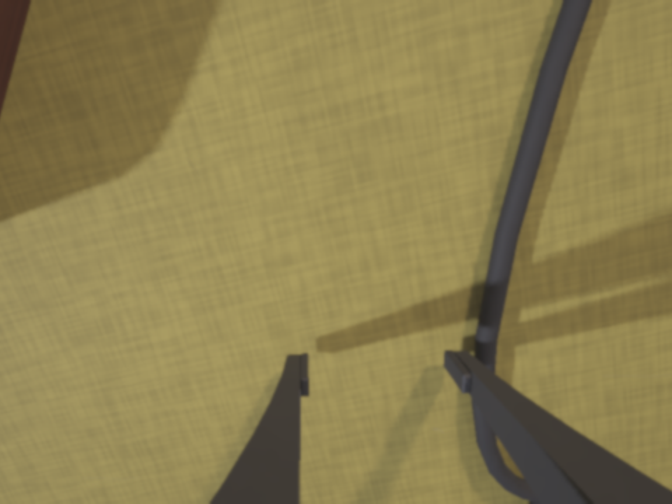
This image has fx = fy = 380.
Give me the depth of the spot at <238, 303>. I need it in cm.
11.8 centimeters

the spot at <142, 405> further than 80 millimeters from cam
Yes

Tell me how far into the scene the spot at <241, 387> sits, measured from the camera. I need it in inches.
5.0 inches

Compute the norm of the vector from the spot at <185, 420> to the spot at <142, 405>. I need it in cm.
1.6 centimeters

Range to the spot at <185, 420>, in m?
0.128 meters

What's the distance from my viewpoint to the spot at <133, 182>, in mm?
107 millimeters

